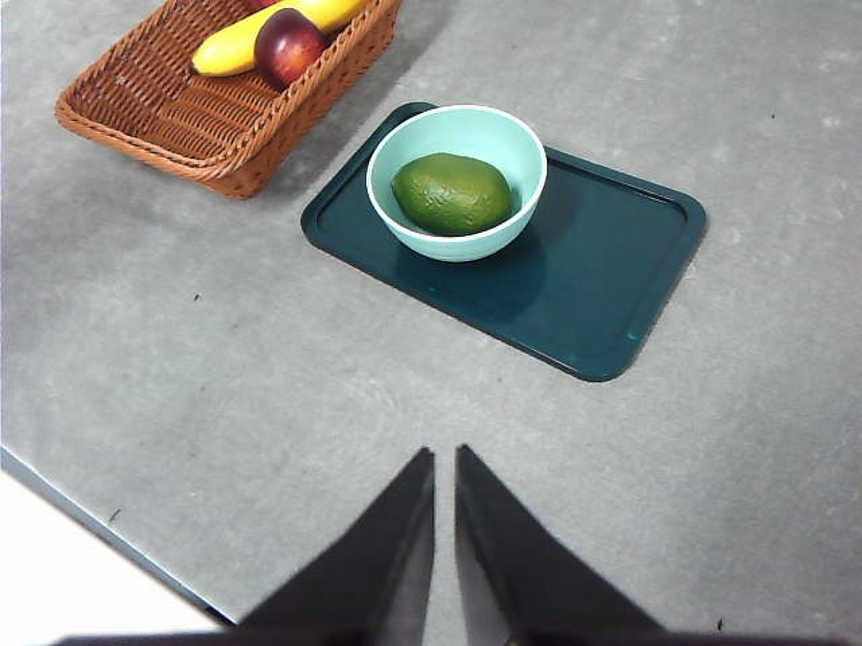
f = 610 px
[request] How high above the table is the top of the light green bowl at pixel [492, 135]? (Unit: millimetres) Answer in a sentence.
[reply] Its top is 62 millimeters up.
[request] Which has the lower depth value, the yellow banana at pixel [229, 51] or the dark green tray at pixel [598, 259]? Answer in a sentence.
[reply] It looks like the dark green tray is nearer.
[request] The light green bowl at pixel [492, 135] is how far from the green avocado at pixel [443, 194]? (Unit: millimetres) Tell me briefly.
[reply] About 66 millimeters apart.
